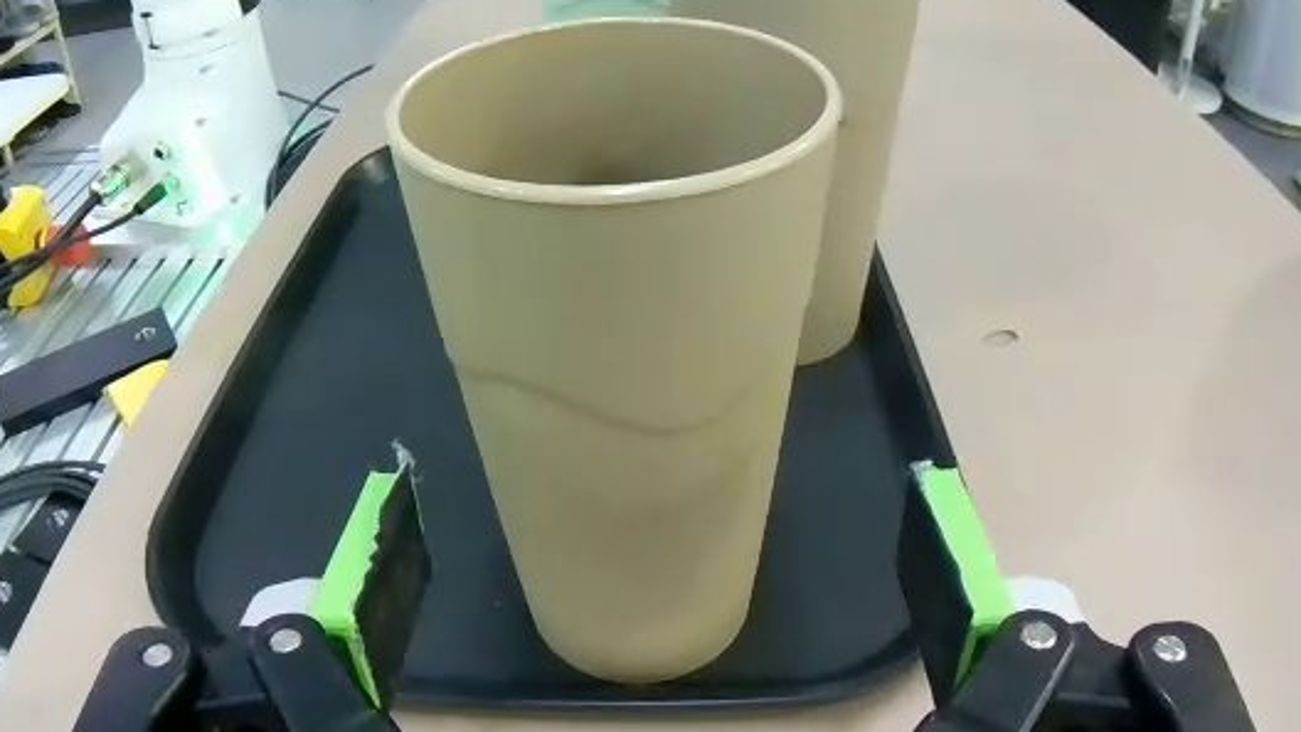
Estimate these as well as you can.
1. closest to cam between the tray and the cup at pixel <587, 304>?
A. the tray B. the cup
B
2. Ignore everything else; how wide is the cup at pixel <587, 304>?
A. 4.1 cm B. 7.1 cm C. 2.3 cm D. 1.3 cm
B
